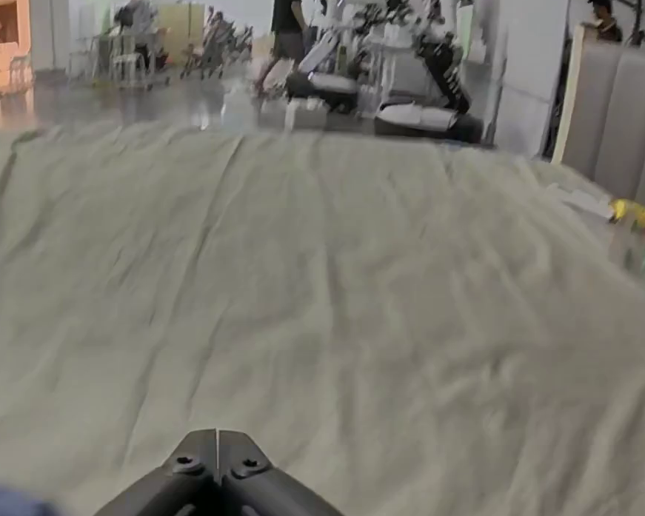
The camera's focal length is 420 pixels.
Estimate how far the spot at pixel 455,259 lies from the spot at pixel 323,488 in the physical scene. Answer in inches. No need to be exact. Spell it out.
thirteen inches
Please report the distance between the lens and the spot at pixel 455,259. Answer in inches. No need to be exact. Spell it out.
nineteen inches
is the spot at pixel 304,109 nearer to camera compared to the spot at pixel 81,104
yep
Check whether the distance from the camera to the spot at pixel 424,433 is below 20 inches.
yep
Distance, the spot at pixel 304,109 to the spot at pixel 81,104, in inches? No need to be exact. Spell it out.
one hundred five inches
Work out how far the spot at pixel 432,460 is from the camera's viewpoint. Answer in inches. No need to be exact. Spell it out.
ten inches
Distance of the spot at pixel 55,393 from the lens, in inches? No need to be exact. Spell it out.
nine inches
